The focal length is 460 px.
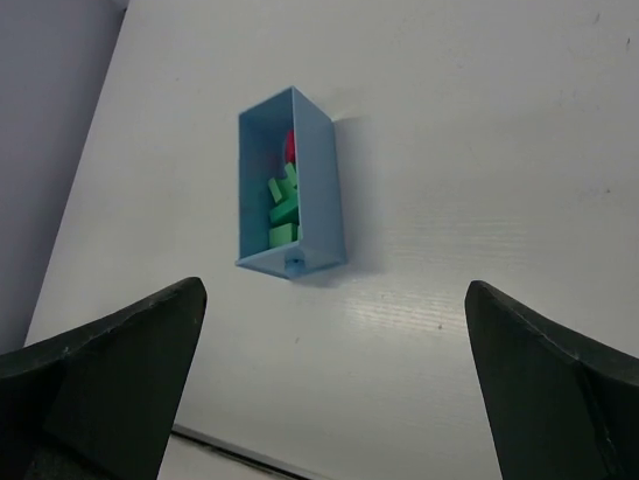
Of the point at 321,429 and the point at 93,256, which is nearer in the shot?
the point at 321,429

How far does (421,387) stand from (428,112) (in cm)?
24.5

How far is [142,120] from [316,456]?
1.875 feet

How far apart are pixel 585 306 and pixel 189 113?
22.07 inches

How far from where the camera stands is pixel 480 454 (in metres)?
0.323

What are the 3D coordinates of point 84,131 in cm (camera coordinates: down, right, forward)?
(-20.5, -44.2, 88.5)

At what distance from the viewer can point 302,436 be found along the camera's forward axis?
415mm

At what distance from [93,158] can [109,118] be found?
7.4cm

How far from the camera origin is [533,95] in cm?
36.5

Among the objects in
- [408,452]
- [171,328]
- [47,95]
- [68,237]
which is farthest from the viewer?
[47,95]

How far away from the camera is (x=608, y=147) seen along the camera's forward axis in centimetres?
32.1

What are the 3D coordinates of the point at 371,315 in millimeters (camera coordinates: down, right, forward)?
(67, 46, 405)

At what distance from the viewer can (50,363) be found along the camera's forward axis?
8.3cm

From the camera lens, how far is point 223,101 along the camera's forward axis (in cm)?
62.0

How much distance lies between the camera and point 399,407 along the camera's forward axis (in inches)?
14.48

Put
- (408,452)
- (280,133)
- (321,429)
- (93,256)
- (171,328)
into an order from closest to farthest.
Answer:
1. (171,328)
2. (408,452)
3. (321,429)
4. (280,133)
5. (93,256)

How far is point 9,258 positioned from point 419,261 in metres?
0.720

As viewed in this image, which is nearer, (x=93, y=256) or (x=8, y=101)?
(x=93, y=256)

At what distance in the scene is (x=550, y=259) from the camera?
0.326m

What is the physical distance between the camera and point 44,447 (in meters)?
0.079

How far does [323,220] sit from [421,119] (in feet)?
0.437

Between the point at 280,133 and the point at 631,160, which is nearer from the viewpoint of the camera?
the point at 631,160

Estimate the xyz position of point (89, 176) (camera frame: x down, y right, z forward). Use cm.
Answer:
(-10.6, -38.5, 78.8)
